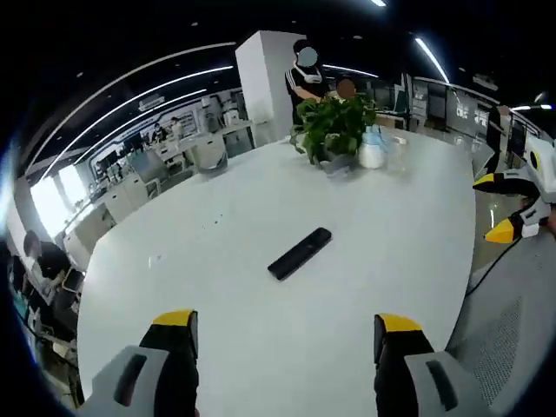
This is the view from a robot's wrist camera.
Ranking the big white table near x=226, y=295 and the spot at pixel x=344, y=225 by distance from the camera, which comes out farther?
the spot at pixel x=344, y=225
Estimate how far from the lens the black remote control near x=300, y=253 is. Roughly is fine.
36 cm
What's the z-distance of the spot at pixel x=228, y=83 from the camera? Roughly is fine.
399 cm
